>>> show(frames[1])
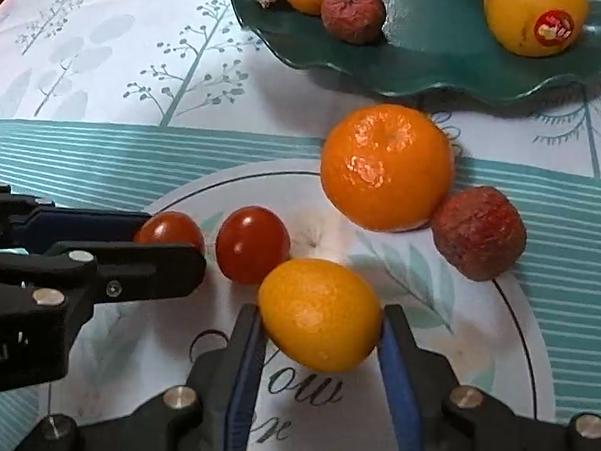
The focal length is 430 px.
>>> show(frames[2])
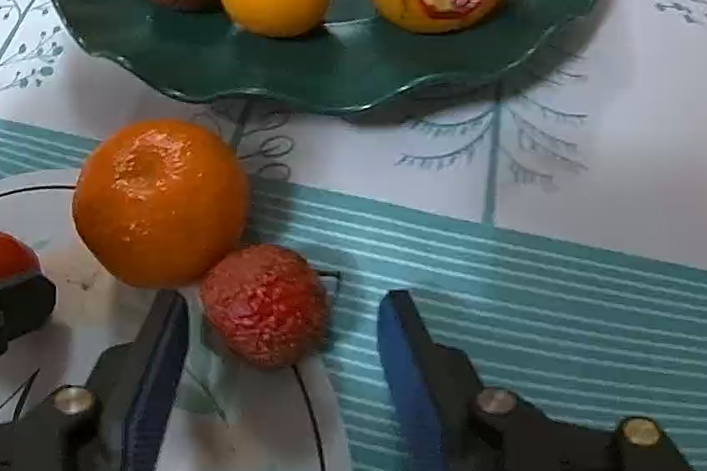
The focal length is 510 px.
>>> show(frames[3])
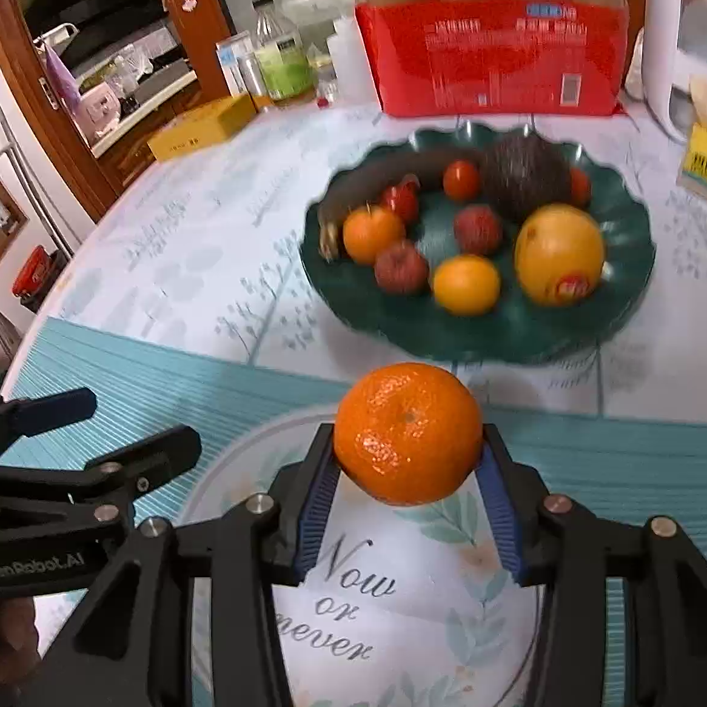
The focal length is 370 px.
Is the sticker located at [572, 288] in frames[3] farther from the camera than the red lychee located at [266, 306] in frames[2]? yes
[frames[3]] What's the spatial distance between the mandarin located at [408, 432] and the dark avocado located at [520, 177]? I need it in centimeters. approx. 17.2 cm
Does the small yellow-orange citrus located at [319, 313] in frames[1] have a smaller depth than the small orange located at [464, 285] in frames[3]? yes
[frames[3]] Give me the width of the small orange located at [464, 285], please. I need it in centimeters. approx. 3.7 cm
